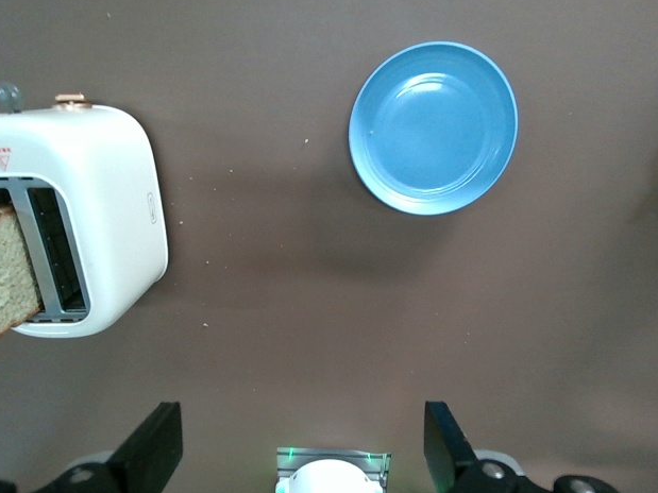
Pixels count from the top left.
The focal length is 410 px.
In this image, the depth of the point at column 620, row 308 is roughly 0.596 m.
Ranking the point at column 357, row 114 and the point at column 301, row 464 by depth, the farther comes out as the point at column 301, row 464.
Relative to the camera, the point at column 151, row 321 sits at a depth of 0.606 m.
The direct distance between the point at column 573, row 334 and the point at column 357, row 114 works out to 0.459 m.
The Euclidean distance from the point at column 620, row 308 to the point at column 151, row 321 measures 0.691 m.
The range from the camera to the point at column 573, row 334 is 0.612 m.
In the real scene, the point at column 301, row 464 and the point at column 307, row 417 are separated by 0.109 m, point to point.
